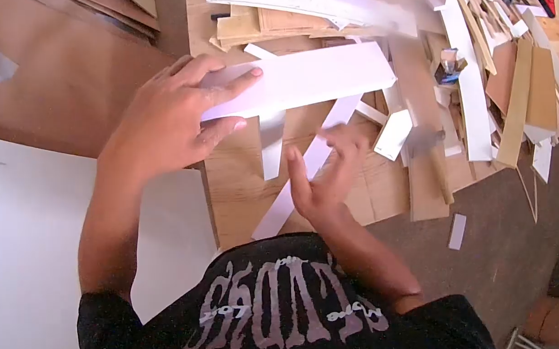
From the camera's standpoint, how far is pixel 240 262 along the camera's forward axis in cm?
50.9

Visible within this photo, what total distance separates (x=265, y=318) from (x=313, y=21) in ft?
2.716

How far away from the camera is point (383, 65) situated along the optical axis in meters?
0.331

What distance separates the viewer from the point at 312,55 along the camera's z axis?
0.321 m

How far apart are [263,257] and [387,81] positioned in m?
0.367

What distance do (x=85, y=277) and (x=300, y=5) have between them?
2.712ft

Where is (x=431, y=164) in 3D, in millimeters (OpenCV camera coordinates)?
(443, -15, 729)

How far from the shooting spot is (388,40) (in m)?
0.800

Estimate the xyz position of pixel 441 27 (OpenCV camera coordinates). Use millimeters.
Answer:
(592, -493, 767)

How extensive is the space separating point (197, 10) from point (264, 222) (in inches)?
28.61

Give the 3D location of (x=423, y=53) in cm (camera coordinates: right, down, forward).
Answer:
(48.5, -38.1, 77.1)

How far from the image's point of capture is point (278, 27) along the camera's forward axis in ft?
2.558

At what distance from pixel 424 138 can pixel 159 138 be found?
2.384 feet

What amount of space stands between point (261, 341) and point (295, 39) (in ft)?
2.734

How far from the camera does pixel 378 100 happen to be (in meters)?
0.817

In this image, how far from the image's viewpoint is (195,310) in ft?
1.221

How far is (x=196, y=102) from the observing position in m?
0.247

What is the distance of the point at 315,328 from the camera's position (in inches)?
11.39
